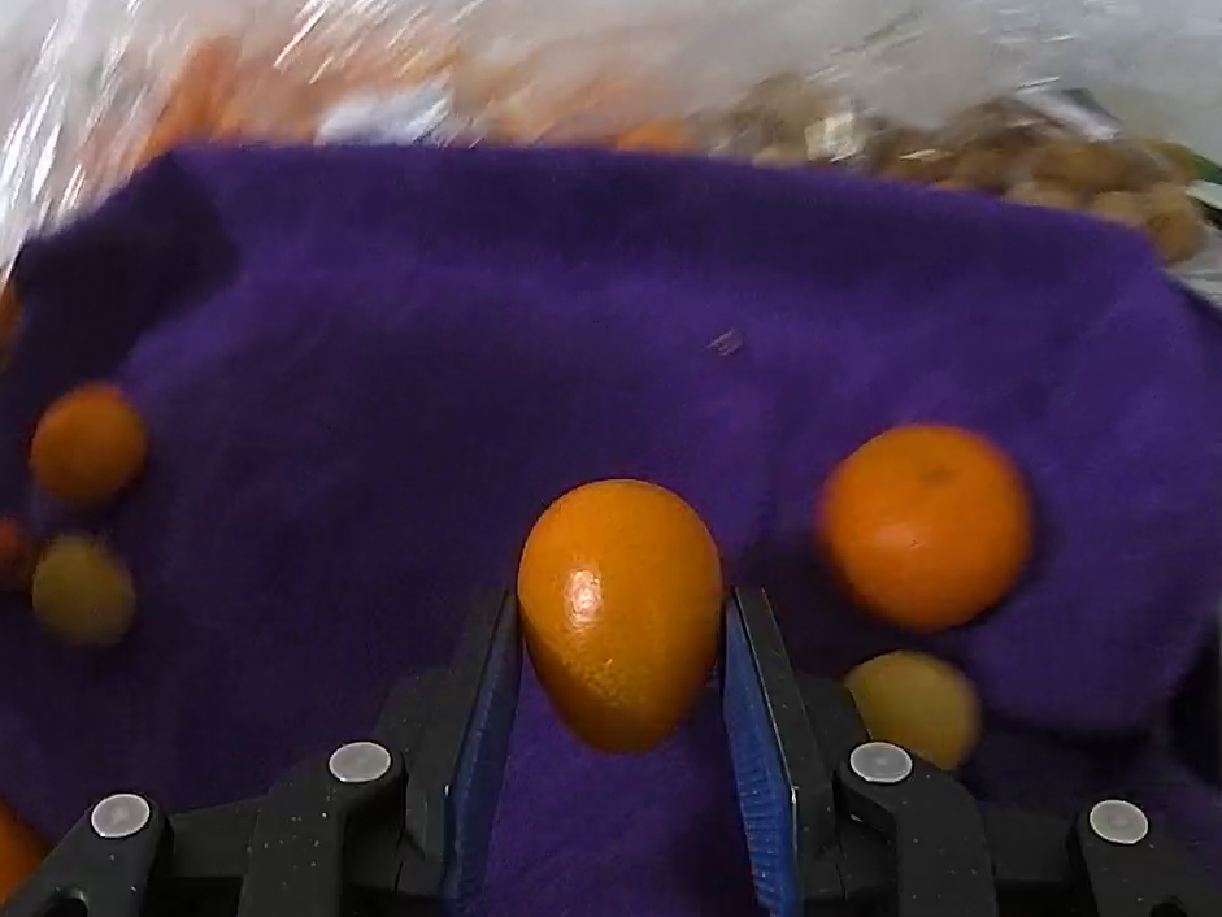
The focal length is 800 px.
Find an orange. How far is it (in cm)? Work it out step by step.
Location: (621, 592)
Edges: (620, 479), (620, 752)
Apparent size = 752 - 479 = 273 px
Actual size: about 4.0 cm
Distance from the camera = focal length * actual size / apparent size = 800 * 4.0 / 273 = 11.7 cm
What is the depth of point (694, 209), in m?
0.210
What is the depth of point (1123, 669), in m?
0.119
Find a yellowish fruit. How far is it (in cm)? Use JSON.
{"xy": [910, 699], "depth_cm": 12.2}
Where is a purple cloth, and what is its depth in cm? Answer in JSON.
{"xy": [369, 359], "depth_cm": 21.7}
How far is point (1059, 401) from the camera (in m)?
0.172
